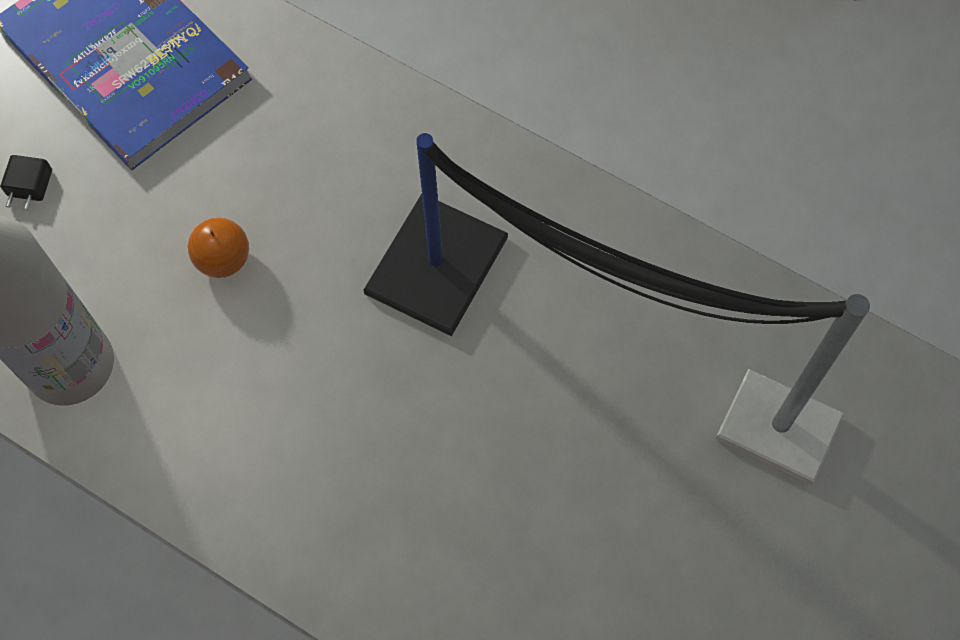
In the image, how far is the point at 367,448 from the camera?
1.268m

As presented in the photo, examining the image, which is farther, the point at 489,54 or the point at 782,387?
the point at 489,54

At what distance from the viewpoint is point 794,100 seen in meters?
2.139

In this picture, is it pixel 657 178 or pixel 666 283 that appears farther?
pixel 657 178

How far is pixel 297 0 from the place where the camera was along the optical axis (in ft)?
7.288

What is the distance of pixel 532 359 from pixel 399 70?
0.359 metres

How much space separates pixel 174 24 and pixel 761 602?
845 millimetres

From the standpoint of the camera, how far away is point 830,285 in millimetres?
2015

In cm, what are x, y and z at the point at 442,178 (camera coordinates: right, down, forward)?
(-3.9, -14.6, 137.7)

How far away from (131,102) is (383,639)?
0.614m

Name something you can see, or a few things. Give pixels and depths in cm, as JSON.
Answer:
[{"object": "plug", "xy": [26, 179], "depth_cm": 135.4}]

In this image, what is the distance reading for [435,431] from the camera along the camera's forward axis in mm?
1273

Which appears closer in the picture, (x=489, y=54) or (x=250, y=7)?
(x=250, y=7)

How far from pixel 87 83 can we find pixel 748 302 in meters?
0.746

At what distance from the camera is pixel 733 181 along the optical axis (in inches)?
82.04

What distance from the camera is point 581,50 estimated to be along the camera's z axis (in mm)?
2179

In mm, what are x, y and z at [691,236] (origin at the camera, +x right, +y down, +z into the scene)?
(214, -85, 1349)

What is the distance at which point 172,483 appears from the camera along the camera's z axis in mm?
1256
